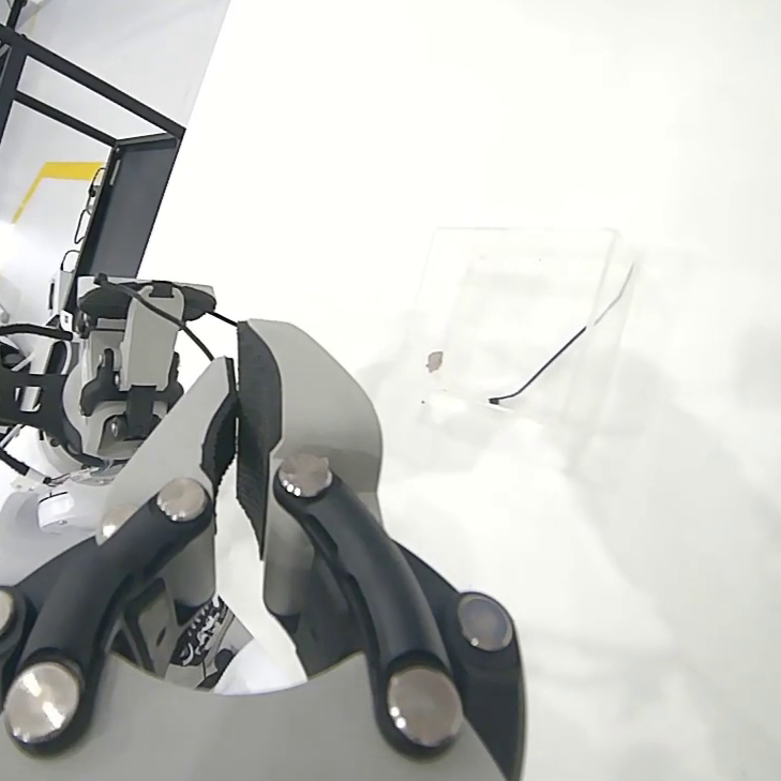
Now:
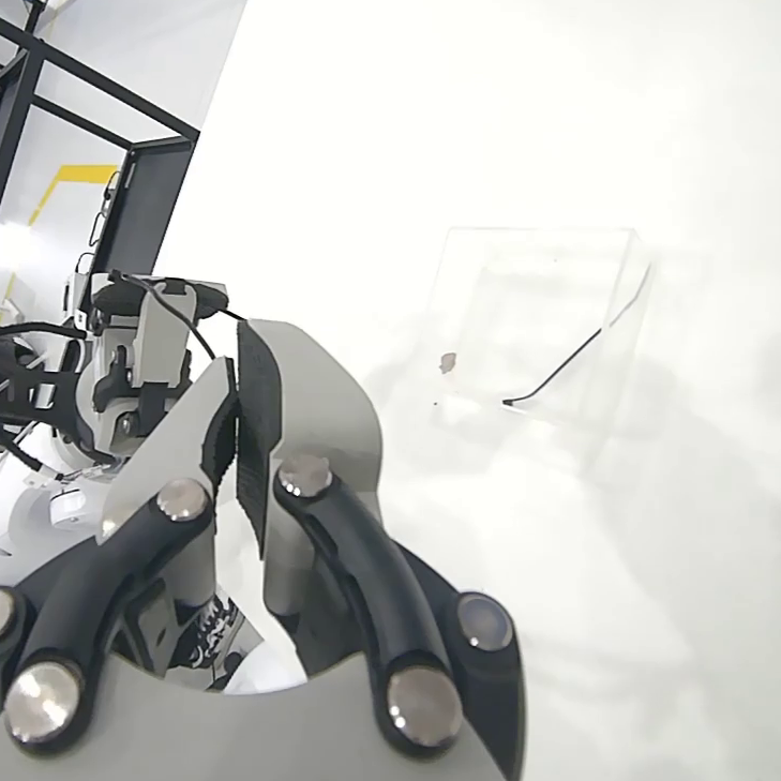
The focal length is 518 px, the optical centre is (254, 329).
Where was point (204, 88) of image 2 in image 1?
[189, 84]
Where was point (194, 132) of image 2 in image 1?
[179, 129]
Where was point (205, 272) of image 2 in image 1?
[191, 275]
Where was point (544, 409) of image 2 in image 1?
[530, 407]
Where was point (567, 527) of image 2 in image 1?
[553, 523]
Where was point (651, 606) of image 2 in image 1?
[636, 600]
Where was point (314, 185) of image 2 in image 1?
[301, 184]
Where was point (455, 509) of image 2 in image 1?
[443, 506]
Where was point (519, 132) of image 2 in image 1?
[504, 131]
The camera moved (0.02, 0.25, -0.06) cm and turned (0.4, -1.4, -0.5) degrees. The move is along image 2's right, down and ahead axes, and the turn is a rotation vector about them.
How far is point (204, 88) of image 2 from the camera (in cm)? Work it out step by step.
In image 1: (189, 84)
Lens distortion: small
Corrected for the turn = (189, 84) rotated by (-0.4, 1.4, 0.5) degrees = (204, 89)
Parallax in y = 89 - 88 = 1 px, too small to triangulate
Depth by eye ~ 237.2 cm
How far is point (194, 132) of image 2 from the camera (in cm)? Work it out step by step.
In image 1: (179, 129)
Lens distortion: small
Corrected for the turn = (179, 129) rotated by (-0.4, 1.4, 0.5) degrees = (194, 133)
Parallax in y = 133 - 132 = 1 px, too small to triangulate
Depth by eye ~ 112.8 cm
